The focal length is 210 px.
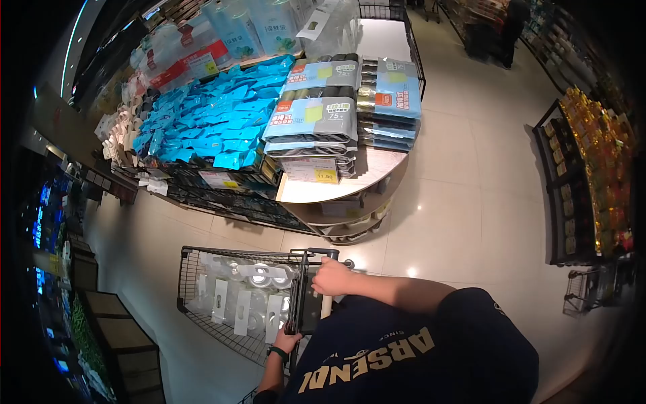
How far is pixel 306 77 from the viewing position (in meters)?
0.48

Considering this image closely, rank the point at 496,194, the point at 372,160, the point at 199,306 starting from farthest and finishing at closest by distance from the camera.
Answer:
the point at 496,194 → the point at 199,306 → the point at 372,160

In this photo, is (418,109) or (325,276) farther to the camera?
(325,276)

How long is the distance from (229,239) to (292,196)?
1.36m

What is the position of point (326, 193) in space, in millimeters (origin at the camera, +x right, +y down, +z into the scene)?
(-12, -27, 562)

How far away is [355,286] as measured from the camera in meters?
0.46

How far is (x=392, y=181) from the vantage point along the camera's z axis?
829 mm

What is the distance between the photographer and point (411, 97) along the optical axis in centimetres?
41.9

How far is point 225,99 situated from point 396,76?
51.8cm

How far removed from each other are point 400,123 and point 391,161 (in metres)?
0.12

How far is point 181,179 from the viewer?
877 millimetres

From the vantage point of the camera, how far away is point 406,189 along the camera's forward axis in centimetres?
151.4

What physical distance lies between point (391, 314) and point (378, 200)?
51.3 cm

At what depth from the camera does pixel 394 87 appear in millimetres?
428

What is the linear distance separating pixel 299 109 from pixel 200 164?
0.37 meters

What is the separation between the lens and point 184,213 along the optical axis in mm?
1799

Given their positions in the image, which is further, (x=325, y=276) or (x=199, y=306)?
(x=199, y=306)

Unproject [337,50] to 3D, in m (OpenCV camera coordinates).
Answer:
(0.019, -0.457, 0.499)

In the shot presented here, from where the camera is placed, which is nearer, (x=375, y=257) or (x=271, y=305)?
(x=271, y=305)

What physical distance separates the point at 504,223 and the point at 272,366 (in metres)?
1.82

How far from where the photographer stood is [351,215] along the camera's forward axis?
0.83 meters

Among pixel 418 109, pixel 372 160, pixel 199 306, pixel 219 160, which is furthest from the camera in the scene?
pixel 199 306

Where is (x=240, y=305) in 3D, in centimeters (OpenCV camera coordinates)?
(-39.5, 44.2, 75.8)
